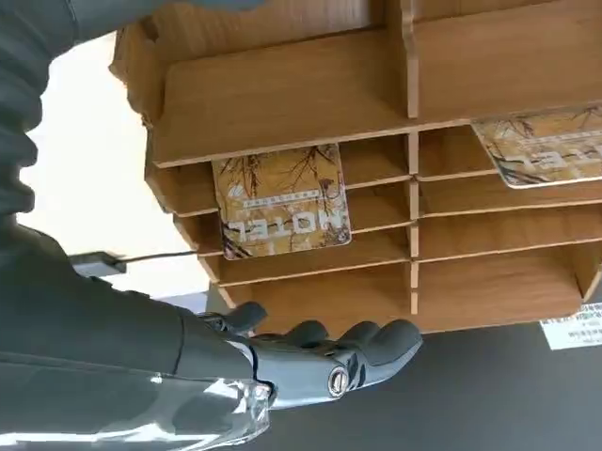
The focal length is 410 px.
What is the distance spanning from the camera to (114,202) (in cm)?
35.9

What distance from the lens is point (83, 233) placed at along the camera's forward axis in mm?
416

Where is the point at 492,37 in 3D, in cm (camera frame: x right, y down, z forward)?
(7.7, -7.6, 16.1)

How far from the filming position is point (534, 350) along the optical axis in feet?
0.91

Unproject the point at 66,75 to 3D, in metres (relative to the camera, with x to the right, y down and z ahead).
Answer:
(-0.128, -0.082, 0.223)

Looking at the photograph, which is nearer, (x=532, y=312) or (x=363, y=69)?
(x=363, y=69)

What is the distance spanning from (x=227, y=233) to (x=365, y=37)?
0.10 meters

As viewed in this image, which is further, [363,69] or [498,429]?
[498,429]

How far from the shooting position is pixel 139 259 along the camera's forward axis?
500 millimetres

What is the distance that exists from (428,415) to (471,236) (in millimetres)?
143

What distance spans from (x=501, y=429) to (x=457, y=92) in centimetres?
22.2

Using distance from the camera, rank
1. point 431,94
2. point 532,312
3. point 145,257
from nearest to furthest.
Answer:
point 431,94, point 532,312, point 145,257

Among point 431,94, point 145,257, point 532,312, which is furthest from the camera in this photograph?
point 145,257

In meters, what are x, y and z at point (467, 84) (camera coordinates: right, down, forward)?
(0.063, -0.053, 0.151)

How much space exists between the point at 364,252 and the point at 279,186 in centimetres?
6.3

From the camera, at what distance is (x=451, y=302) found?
0.24 meters

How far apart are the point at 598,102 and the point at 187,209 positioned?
0.529 ft

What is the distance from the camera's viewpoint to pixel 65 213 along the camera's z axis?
370 mm

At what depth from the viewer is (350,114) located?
0.500 ft

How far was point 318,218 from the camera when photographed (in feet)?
0.55

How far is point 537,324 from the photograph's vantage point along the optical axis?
0.944 ft

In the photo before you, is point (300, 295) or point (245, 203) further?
point (300, 295)

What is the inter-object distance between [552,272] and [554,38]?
0.455 ft
